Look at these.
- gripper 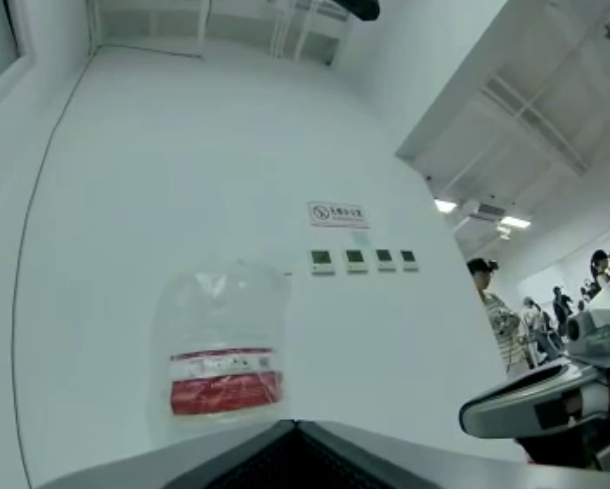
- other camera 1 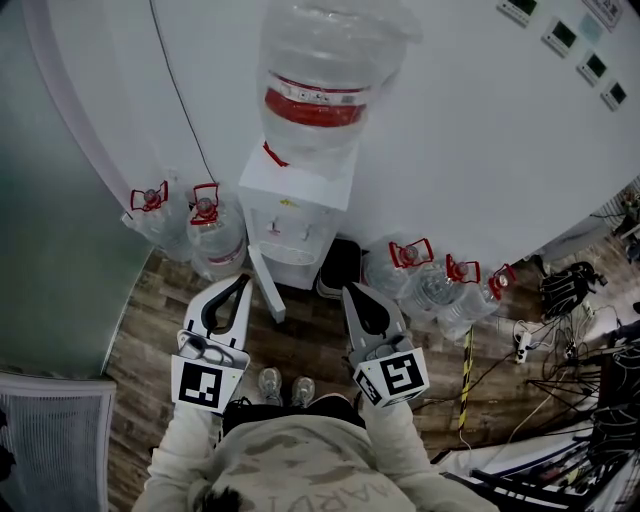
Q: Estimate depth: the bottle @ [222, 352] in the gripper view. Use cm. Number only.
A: 39
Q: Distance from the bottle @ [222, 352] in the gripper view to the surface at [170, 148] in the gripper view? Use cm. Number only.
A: 89
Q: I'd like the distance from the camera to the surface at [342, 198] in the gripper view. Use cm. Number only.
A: 114
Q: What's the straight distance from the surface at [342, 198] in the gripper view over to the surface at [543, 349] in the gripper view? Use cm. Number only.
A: 728
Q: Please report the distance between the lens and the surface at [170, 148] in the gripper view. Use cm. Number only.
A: 96
